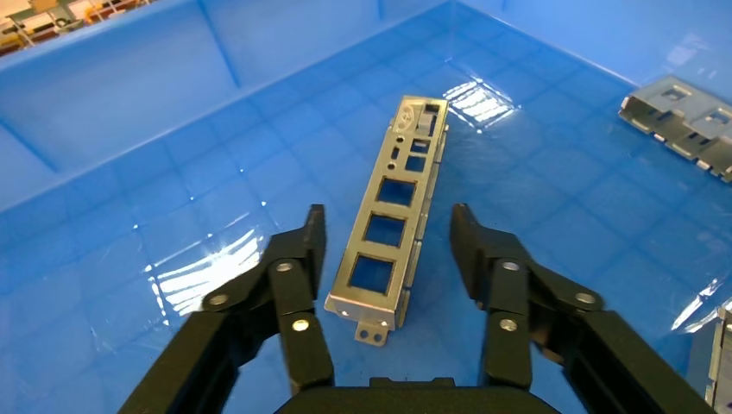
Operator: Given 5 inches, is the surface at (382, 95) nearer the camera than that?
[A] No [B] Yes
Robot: [A] No
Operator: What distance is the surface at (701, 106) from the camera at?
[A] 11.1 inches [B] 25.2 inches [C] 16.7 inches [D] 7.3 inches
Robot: [D] 7.3 inches
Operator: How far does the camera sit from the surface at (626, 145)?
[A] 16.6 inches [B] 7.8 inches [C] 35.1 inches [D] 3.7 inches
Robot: [B] 7.8 inches
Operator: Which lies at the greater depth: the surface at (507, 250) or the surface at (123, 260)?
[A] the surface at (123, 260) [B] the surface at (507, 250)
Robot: [A] the surface at (123, 260)
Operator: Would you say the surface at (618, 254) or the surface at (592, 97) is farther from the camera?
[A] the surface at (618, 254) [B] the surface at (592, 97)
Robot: [B] the surface at (592, 97)
